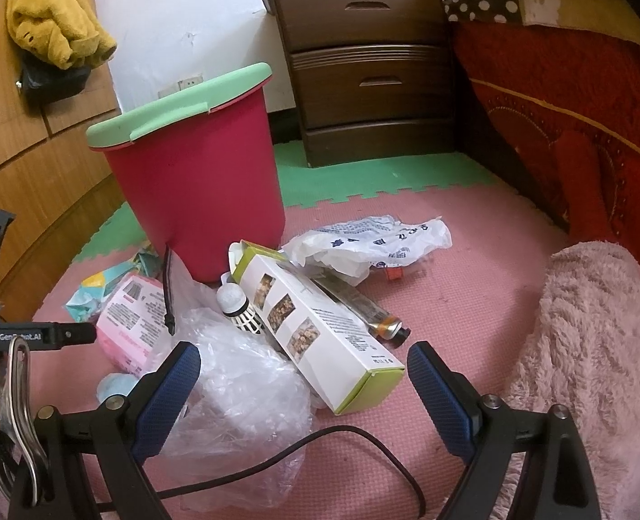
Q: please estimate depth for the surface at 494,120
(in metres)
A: 0.433 meters
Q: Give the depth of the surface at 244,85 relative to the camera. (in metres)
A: 0.227 meters
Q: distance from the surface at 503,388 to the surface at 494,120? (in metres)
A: 0.503 meters
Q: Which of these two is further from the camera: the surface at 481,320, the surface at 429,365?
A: the surface at 481,320
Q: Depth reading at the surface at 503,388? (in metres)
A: 0.194 meters
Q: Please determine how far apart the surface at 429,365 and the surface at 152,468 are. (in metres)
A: 0.266 meters
